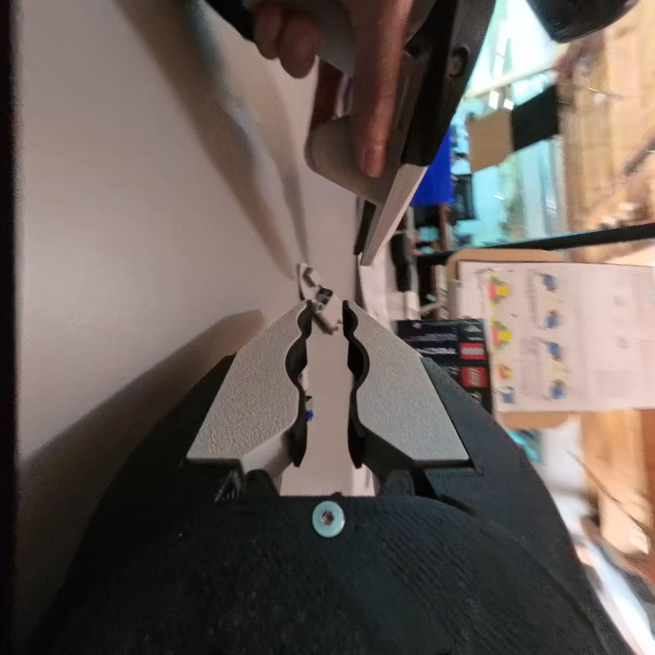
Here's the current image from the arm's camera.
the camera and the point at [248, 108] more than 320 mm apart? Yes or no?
No

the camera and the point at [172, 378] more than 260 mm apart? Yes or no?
No

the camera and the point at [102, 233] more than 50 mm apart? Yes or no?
Yes

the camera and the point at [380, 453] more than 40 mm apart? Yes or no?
Yes

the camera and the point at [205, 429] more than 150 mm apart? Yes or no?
No

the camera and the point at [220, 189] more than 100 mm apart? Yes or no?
Yes

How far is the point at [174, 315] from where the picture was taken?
~109 mm

